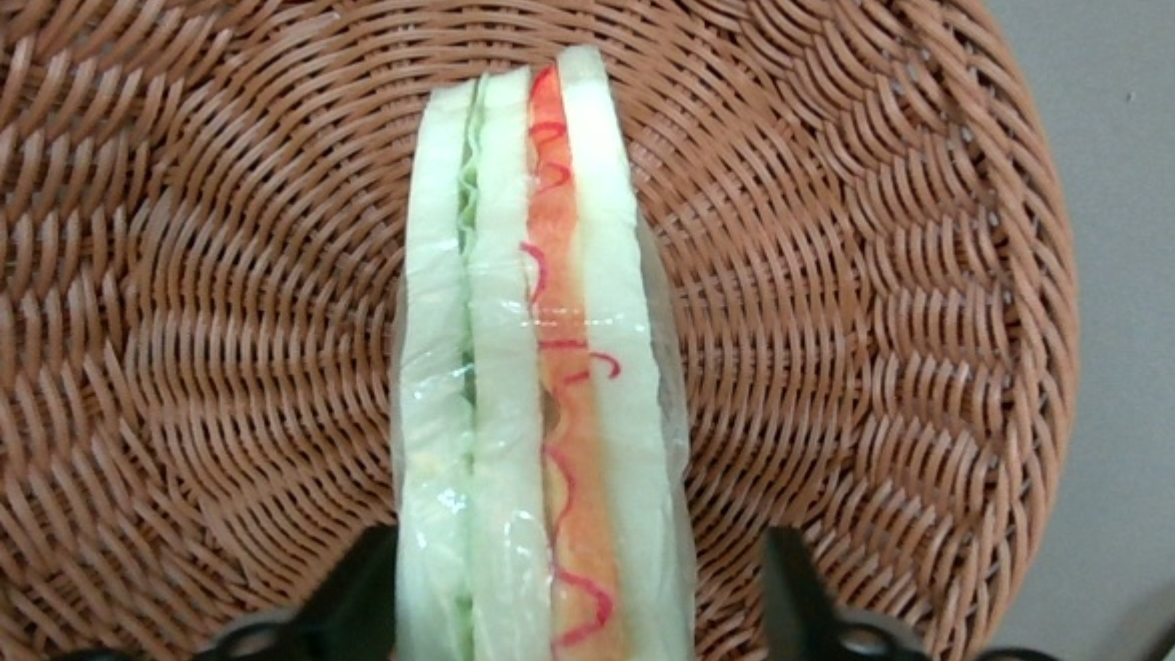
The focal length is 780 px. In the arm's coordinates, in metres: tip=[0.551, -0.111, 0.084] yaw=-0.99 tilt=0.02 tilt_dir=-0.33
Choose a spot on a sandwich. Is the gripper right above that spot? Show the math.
Sandwich: pixel (537, 417)
Where the gripper would land: (588, 553)
Error right in the picture ≈ -0.008 m
Error up in the picture ≈ 0.035 m
Picture right, in the arm's axes = (cos(yaw), sin(yaw)) = (cos(-0.99), sin(-0.99)) = (0.549, -0.836)
Picture up, in the arm's axes = (-sin(yaw), cos(yaw)) = (0.836, 0.549)
Move = error right × picture right + error up × picture up = -0.008 × (0.549, -0.836) + 0.035 × (0.836, 0.549) = (0.025, 0.026) m
Goal = tip + move = (0.551, -0.111) + (0.025, 0.026) = (0.576, -0.085) m
Distance to move = √(0.025² + 0.026²) = 0.036 m
Lined up (within 0.02 m)? 0.036 ≥ 0.02, so no
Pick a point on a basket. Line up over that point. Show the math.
Basket: pixel (881, 275)
Where the gripper would land: (588, 553)
Error right in the picture ≈ 0.081 m
Error up in the picture ≈ 0.051 m
Picture right, in the arm's axes = (cos(yaw), sin(yaw)) = (cos(-0.99), sin(-0.99)) = (0.549, -0.836)
Picture up, in the arm's axes = (-sin(yaw), cos(yaw)) = (0.836, 0.549)
Move = error right × picture right + error up × picture up = 0.081 × (0.549, -0.836) + 0.051 × (0.836, 0.549) = (0.087, -0.040) m
Goal = tip + move = (0.551, -0.111) + (0.087, -0.040) = (0.638, -0.151) m
Distance to move = √(0.087² + (-0.040)²) = 0.096 m
Lined up before the move (within 0.02 m)? 0.096 ≥ 0.02, so no
